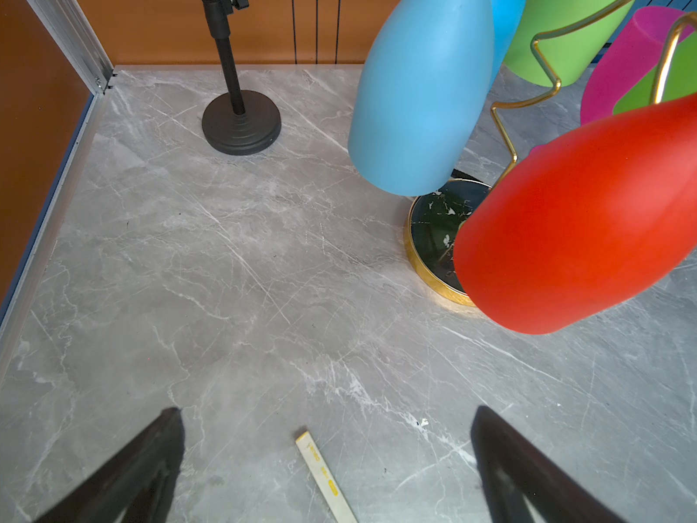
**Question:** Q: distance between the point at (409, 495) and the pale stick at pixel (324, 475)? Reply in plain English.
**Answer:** Between the point at (409, 495) and the pale stick at pixel (324, 475), the distance is 0.076 m.

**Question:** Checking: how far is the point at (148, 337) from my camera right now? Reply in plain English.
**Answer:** The point at (148, 337) appears at a camera distance of 0.287 m.

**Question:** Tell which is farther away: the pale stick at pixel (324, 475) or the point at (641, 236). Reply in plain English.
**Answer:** Depth comparison of the pale stick at pixel (324, 475) and the point at (641, 236): the farther is the pale stick at pixel (324, 475).

